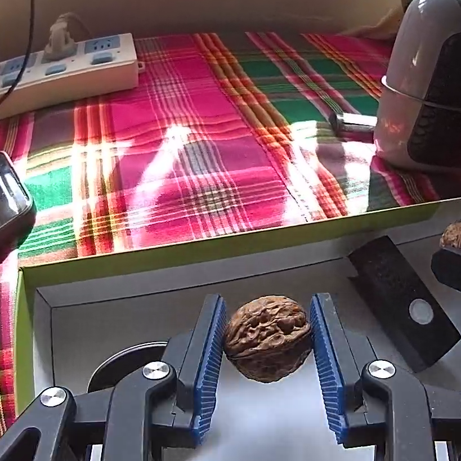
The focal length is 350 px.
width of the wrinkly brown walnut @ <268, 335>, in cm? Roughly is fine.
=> roughly 3 cm
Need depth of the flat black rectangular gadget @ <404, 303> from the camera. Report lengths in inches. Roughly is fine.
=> roughly 6 in
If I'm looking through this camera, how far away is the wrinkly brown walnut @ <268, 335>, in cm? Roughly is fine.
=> roughly 10 cm
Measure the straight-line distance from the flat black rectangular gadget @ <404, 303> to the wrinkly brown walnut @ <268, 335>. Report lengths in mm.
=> roughly 73 mm
